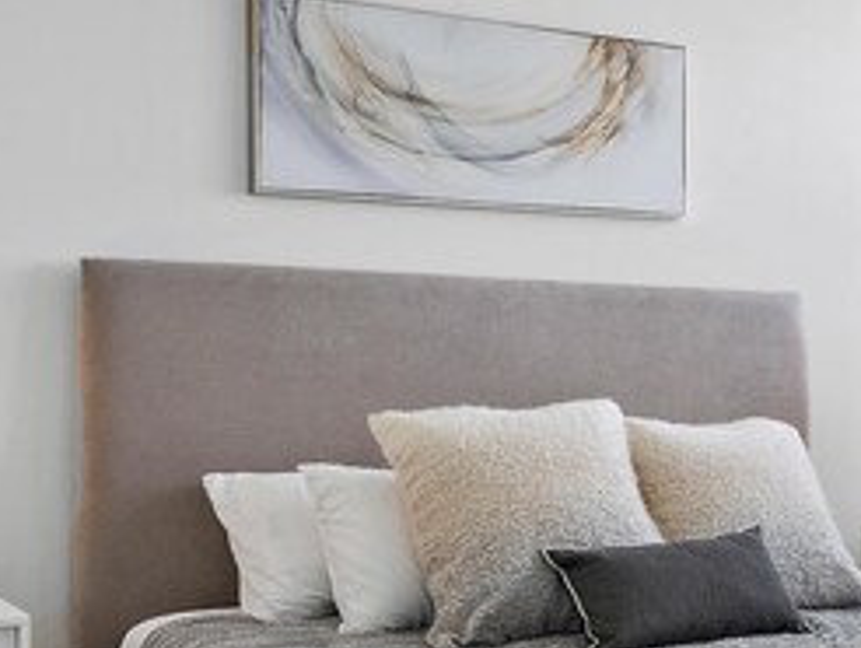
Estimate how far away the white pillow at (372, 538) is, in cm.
309.2
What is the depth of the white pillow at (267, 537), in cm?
318.2
